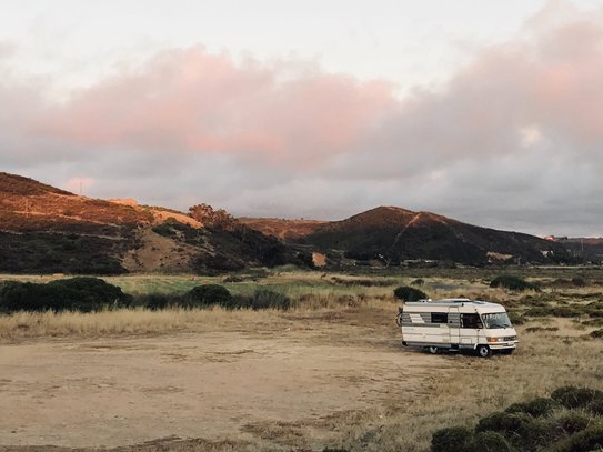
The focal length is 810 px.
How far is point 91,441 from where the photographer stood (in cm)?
1754

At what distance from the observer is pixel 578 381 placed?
978 inches

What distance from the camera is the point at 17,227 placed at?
3067 inches

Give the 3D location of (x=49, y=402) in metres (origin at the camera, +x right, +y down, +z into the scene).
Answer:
(-6.90, 4.82, 21.93)

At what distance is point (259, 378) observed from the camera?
26.8 meters

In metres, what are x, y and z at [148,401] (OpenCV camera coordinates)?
(-4.28, 4.86, 22.45)

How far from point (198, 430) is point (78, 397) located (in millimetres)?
5551

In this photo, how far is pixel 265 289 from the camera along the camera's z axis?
188ft

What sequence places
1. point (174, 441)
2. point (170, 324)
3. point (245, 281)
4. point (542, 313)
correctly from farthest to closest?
point (245, 281) > point (542, 313) > point (170, 324) > point (174, 441)

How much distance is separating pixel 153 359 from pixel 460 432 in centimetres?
1747

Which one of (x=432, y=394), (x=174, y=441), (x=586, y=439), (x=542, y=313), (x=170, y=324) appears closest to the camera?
(x=586, y=439)

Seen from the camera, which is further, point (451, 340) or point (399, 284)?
point (399, 284)

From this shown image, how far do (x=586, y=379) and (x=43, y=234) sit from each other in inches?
2439

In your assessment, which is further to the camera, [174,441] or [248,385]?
[248,385]

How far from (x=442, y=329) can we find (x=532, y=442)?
18.4m

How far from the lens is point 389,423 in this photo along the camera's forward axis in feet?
63.3

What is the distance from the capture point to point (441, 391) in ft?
79.8

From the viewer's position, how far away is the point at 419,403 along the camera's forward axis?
22.3 metres

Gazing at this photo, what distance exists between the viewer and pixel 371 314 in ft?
167

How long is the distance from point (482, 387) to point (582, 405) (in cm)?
557

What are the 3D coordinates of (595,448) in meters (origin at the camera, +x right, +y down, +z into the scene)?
(4.73, 3.58, 13.64)

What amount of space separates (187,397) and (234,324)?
20.3 meters

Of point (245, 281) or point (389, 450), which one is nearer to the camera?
point (389, 450)
